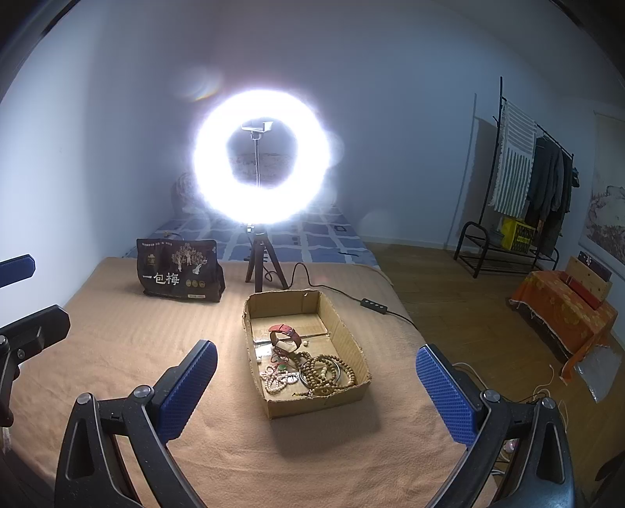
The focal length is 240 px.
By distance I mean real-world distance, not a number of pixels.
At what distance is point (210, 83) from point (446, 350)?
7.177 feet

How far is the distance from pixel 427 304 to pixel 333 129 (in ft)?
4.423

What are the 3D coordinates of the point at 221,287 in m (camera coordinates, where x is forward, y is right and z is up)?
(0.575, -0.235, -0.041)

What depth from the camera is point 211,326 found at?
1.588 ft

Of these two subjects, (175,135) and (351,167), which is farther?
(351,167)

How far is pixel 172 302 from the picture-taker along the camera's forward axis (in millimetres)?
530

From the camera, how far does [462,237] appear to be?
1.781m

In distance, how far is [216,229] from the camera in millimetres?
1019

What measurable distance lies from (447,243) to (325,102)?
1.663 metres

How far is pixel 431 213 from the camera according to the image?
75.44 inches

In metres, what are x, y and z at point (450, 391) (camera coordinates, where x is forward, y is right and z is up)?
(0.073, 0.052, -0.046)

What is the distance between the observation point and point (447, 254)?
1972 mm

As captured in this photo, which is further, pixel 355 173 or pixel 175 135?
pixel 355 173

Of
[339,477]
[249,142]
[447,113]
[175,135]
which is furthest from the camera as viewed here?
[447,113]

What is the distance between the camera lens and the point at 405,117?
1494mm

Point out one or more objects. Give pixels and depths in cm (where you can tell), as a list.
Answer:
- red-strapped watch (285, 338)
- dark bag (180, 272): 52.8 cm
- box (309, 352): 45.0 cm
- ring light (260, 168)

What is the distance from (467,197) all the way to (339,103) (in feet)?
4.688

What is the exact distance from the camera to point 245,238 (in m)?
0.966
